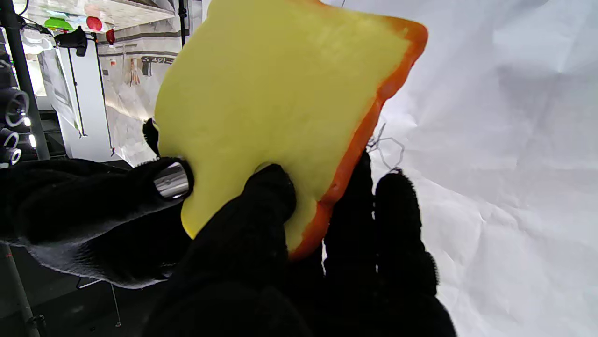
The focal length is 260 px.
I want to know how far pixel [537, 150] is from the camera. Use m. 0.559 metres
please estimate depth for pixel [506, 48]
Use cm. 60.9 centimetres
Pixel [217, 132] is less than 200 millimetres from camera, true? Yes
